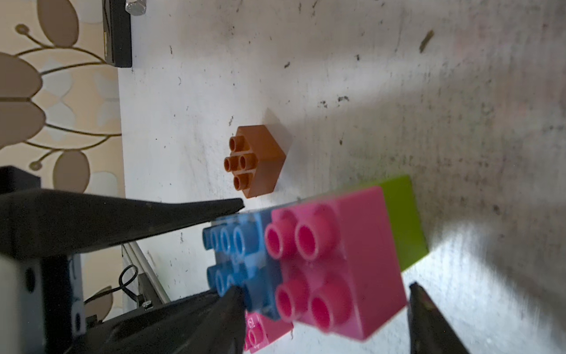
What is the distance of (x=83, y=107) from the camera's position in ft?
2.145

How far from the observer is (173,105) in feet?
1.083

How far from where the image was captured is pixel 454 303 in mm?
110

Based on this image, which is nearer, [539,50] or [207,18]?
[539,50]

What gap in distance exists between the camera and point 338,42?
0.441 ft

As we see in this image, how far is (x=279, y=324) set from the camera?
20.0 centimetres

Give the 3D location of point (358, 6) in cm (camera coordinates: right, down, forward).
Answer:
(3.4, -7.1, 12.1)

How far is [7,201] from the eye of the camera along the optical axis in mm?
133

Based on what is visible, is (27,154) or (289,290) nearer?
(289,290)

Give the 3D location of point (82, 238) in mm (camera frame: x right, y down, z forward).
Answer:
(-81, 22, 143)

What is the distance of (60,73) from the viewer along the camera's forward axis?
621 millimetres

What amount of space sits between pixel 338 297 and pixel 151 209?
114 millimetres

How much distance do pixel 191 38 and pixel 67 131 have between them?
19.87 inches

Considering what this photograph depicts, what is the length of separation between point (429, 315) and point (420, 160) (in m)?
0.054

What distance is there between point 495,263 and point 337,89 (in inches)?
3.64

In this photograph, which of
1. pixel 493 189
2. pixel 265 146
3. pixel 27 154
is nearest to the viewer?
pixel 493 189

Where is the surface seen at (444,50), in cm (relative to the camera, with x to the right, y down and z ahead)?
(5.8, -4.2, 9.5)

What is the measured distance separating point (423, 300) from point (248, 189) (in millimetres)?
127

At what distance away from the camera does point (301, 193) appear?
0.575 feet

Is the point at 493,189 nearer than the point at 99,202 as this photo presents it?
Yes

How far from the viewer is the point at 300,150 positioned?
170 millimetres

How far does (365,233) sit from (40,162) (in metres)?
0.737

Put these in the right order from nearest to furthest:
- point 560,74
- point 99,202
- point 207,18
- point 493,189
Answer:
point 560,74
point 493,189
point 99,202
point 207,18
